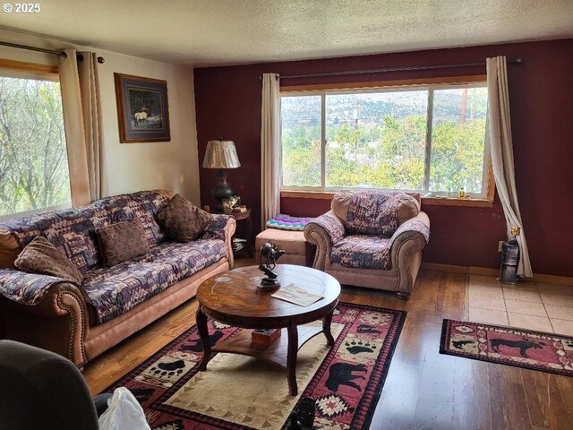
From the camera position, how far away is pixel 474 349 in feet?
9.42

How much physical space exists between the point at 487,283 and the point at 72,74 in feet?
14.2

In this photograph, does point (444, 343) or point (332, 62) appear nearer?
point (444, 343)

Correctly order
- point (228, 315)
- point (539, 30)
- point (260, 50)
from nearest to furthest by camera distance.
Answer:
point (228, 315), point (539, 30), point (260, 50)

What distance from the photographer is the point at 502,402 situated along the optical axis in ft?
7.54

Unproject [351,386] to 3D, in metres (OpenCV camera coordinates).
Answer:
(0.38, 1.01, 2.46)

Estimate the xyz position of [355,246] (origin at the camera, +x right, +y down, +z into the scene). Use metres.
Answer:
(0.65, 0.30, 3.91)

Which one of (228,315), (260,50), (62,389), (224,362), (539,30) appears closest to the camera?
(62,389)

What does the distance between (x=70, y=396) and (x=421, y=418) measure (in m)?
1.76

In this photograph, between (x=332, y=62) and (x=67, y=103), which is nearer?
(x=67, y=103)

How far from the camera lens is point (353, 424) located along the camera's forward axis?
2139mm

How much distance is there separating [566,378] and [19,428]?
9.25ft

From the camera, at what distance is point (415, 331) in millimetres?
3152

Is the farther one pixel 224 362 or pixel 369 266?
pixel 369 266

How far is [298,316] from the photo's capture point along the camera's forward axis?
2.31 meters

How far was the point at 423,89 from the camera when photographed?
14.5 feet

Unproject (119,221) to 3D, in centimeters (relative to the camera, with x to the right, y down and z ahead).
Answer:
(-150, 6, 375)

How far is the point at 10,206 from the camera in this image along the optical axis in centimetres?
338

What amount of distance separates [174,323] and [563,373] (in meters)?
2.72

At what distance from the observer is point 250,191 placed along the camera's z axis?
17.6ft

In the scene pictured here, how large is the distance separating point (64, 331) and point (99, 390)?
0.41 metres

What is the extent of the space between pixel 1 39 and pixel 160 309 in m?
2.38

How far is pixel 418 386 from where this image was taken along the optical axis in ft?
8.04
